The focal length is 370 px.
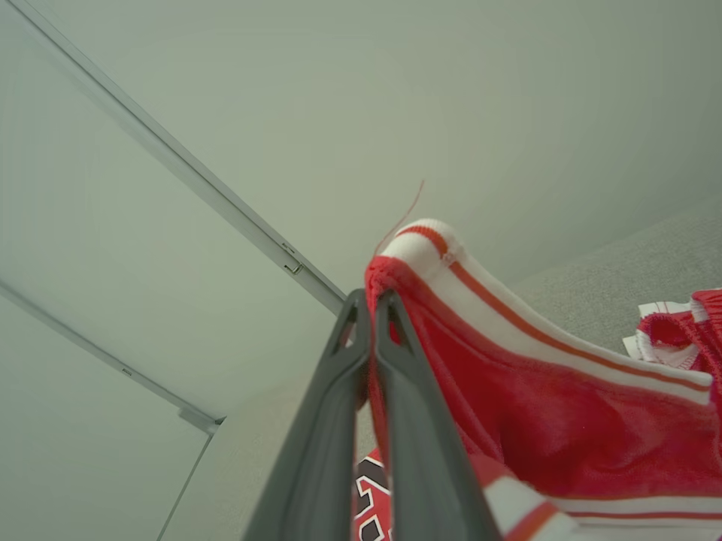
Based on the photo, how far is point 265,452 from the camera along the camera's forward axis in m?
0.49

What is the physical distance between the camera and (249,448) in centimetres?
52.1

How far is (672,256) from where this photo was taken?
31.3cm

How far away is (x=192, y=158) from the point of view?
637mm

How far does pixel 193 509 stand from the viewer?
1.659 ft

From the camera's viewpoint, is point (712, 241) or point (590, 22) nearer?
point (712, 241)

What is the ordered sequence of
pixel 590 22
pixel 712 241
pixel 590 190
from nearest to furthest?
pixel 712 241 → pixel 590 22 → pixel 590 190

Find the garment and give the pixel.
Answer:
[555, 406]

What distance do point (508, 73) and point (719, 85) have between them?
25.8 centimetres

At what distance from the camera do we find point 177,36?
0.52 m

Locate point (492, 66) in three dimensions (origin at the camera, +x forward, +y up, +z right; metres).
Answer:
(0.486, 0.271, 0.175)

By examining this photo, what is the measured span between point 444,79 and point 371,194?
21.3 cm

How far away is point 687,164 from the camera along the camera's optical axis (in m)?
0.52

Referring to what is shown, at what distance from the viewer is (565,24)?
438 mm

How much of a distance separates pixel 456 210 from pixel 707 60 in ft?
1.20

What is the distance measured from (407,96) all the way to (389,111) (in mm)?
33

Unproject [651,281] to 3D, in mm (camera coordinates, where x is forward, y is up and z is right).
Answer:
(309, -9, 246)

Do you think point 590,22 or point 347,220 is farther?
point 347,220
